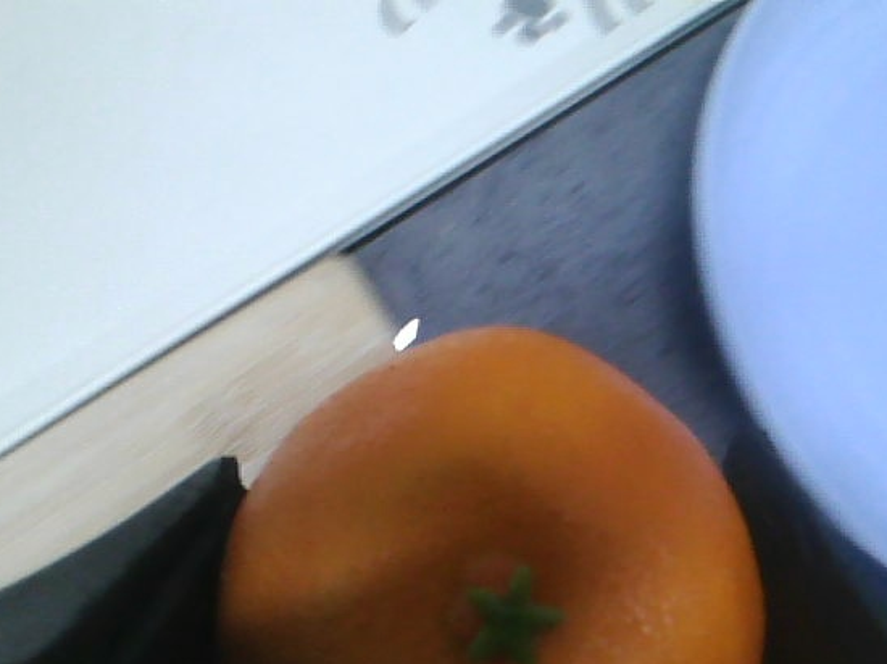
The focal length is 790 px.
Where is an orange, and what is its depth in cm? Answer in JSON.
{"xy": [495, 460], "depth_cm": 8.8}
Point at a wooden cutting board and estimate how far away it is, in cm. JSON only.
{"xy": [231, 390], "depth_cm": 19.3}
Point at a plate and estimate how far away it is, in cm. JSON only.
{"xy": [857, 161], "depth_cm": 22.9}
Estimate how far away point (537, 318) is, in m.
0.216
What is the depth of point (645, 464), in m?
0.091
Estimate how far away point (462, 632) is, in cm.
7.9
